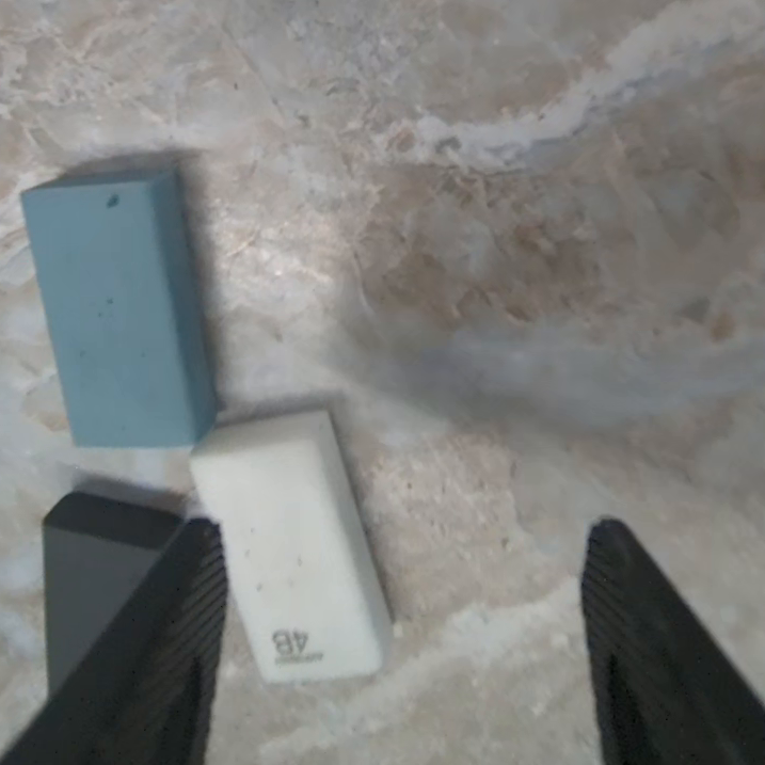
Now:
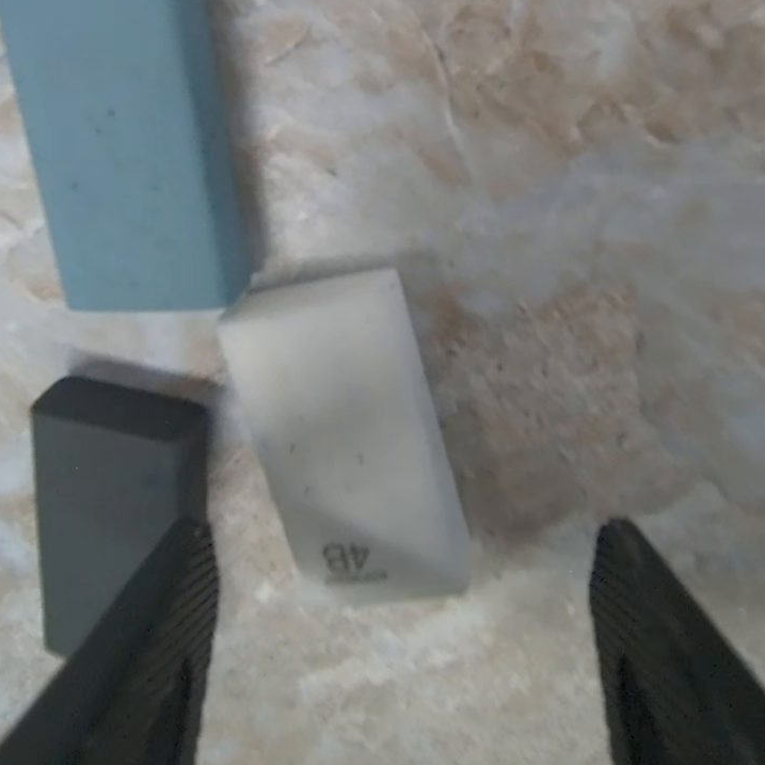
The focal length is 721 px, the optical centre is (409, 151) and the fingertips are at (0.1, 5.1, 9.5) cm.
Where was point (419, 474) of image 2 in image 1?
[348, 572]
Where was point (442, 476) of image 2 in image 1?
[367, 573]
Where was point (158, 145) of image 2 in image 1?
[144, 325]
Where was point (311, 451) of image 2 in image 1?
[261, 556]
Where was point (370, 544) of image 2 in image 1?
[310, 630]
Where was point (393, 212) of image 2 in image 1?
[324, 368]
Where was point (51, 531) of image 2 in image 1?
[55, 620]
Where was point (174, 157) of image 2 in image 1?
[156, 334]
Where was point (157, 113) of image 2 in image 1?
[144, 302]
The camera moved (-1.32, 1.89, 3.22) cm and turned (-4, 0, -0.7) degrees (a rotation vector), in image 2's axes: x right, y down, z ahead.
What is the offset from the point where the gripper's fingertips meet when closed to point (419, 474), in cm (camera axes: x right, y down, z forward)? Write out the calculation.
Match in image 1: (348, 572)
Lens distortion: small
Without the rotation = (348, 572) rotated by (4, 0, 0.7) degrees = (346, 506)
Disparity in x = 346 − 419 = -73 px
Pixels from centre = 346 − 409 = -63 px
Depth = (focal length × move right − pixels from centre × move ahead) / disparity = (721 × (-1.32) − (-63) × 3.22) / (-73) = (-951.72 − (-202.86)) / (-73) = -748.86 / (-73) = 10.3 cm
Right of the camera ≈ 0.2 cm
Down from the camera ≈ 4.3 cm
From the fingertips = (right, down, depth) − fingertips = (0.2, 4.3, 10.3) − (0.1, 5.1, 9.5) = (0.1, -0.8, 0.8) cm
Between the fingers? maybe
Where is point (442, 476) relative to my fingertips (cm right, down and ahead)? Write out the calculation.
Match in image 1: (367, 573)
Lens distortion: small
Without the rotation = (367, 573) rotated by (4, 0, 0.7) degrees = (364, 507)
Disparity in x = 364 − 442 = -78 px
Pixels from centre = 364 − 409 = -45 px
Depth = (focal length × move right − pixels from centre × move ahead) / disparity = (721 × (-1.32) − (-45) × 3.22) / (-78) = (-951.72 − (-144.9)) / (-78) = -806.82 / (-78) = 10.3 cm
Right of the camera ≈ 0.5 cm
Down from the camera ≈ 4.3 cm
From the fingertips = (right, down, depth) − fingertips = (0.5, 4.3, 10.3) − (0.1, 5.1, 9.5) = (0.4, -0.8, 0.8) cm
Between the fingers? maybe
